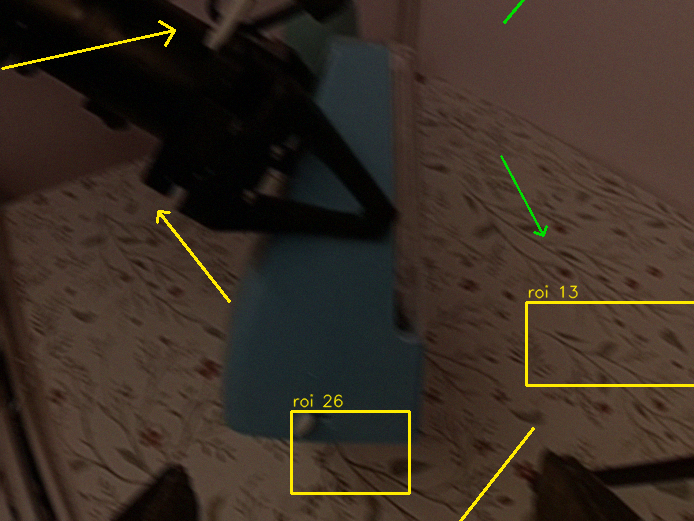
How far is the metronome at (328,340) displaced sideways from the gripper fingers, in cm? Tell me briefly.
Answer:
About 1.7 cm left.
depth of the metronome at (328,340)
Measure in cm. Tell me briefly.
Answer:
26.6 cm or so.
